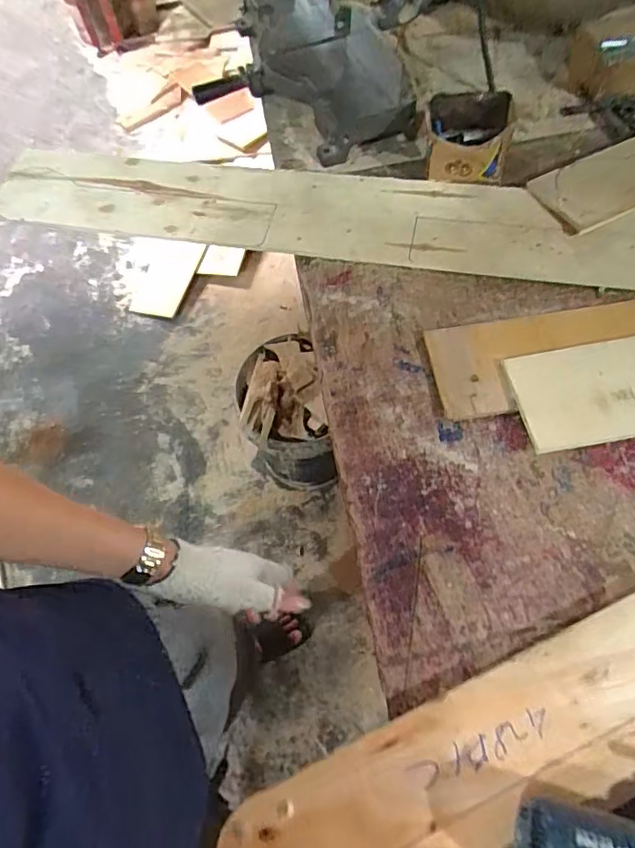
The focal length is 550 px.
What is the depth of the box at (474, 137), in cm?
78.1
